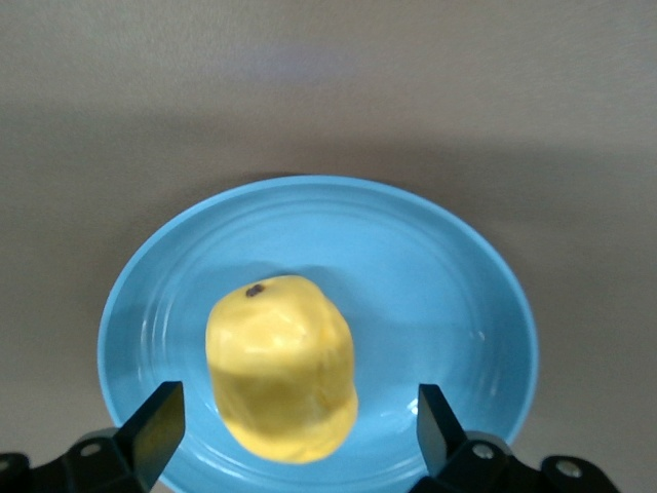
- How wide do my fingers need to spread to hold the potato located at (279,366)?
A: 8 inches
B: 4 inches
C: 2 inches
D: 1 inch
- C
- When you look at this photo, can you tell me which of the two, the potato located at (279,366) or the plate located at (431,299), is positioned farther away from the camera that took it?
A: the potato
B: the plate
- B
